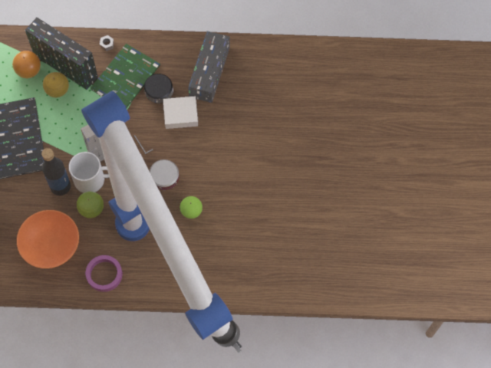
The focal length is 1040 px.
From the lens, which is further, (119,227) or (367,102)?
(367,102)

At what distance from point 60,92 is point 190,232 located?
57.3 cm

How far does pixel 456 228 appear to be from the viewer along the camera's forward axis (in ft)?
9.668

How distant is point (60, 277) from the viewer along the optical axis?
9.431 ft

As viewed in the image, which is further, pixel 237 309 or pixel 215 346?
pixel 215 346

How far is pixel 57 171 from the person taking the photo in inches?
111.42

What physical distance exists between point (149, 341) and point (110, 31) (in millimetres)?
1032

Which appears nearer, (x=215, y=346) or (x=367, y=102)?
(x=367, y=102)

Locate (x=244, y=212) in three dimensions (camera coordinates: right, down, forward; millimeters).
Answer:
(-3, 82, 2956)

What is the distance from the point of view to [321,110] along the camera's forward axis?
308.4cm

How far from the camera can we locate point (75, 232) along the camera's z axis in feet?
9.465

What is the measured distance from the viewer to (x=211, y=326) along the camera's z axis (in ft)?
7.451

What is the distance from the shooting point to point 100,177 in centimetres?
292.7

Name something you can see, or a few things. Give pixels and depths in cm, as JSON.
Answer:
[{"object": "can", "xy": [165, 174], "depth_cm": 295.9}]

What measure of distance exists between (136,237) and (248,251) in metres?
0.316

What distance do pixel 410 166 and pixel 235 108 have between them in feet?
1.776

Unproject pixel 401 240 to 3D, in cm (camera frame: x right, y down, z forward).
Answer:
(44.2, 16.0, 293.1)

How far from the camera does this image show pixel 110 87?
309.0 cm
